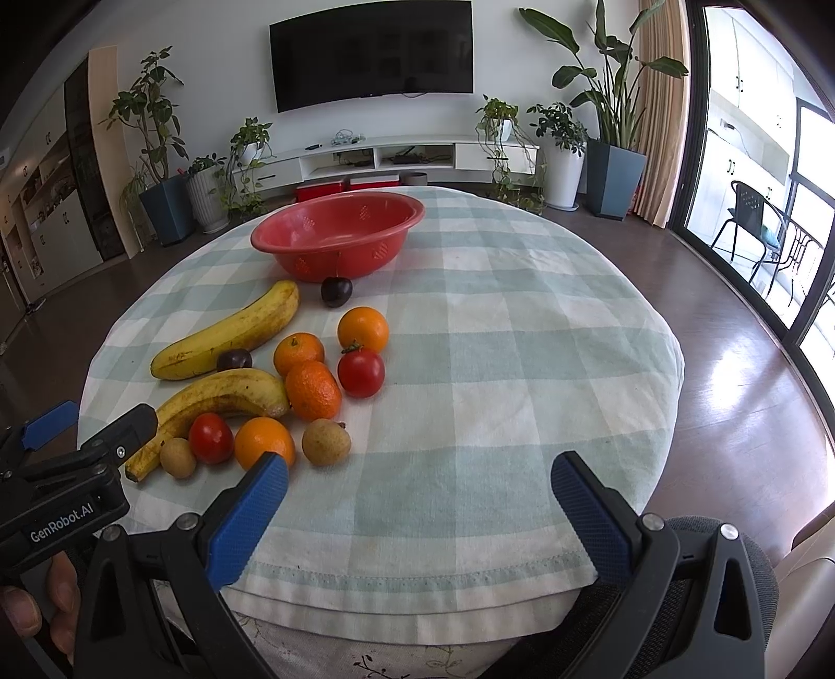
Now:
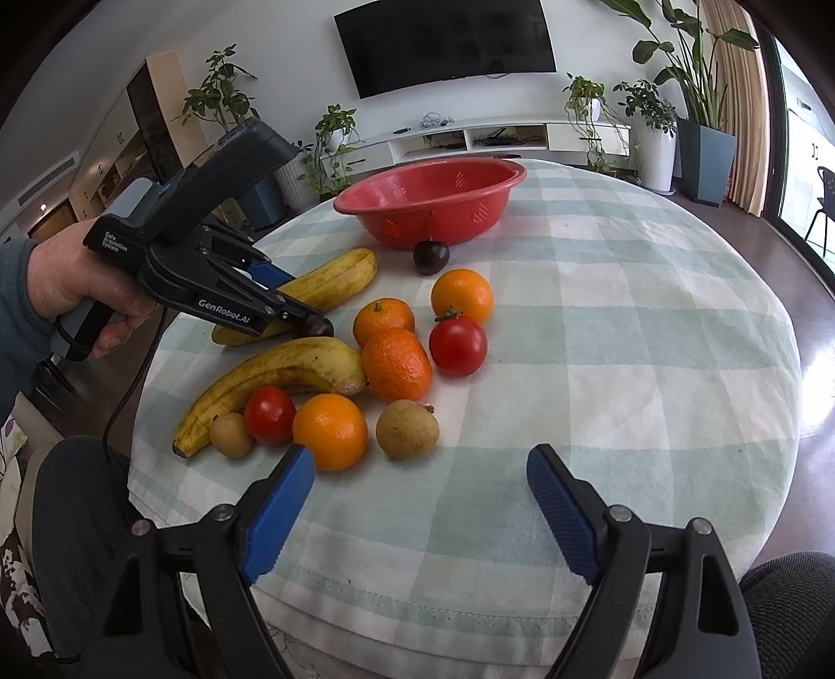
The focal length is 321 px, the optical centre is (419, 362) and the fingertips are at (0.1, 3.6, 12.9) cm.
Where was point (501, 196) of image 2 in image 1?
[400, 236]
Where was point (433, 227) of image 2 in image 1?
[339, 265]
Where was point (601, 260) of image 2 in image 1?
[485, 290]
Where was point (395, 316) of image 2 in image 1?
[308, 349]
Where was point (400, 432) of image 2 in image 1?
[321, 444]
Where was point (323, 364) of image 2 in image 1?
[254, 392]
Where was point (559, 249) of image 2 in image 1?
[449, 281]
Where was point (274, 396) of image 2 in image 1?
[213, 421]
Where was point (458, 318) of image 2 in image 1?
[360, 350]
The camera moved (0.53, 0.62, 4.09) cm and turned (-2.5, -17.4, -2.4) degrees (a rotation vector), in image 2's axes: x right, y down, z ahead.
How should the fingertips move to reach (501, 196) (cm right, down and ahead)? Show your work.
Same point in image 1: (400, 236)
Lens distortion: too large to triangulate
Depth by eye ~ 24.6 cm
Right of the camera ~ 7.2 cm
Down from the camera ~ -14.4 cm
Offset = (right, down, depth) - fingertips = (7.2, -14.4, 24.6) - (0.1, 3.6, 12.9) = (7.1, -18.0, 11.7) cm
Between the fingers? no
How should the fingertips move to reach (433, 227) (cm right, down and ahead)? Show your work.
Same point in image 1: (339, 265)
Lens distortion: too large to triangulate
Depth by eye ~ 24.7 cm
Right of the camera ~ 1.2 cm
Down from the camera ~ -11.0 cm
Offset = (right, down, depth) - fingertips = (1.2, -11.0, 24.7) - (0.1, 3.6, 12.9) = (1.1, -14.6, 11.8) cm
Between the fingers? no
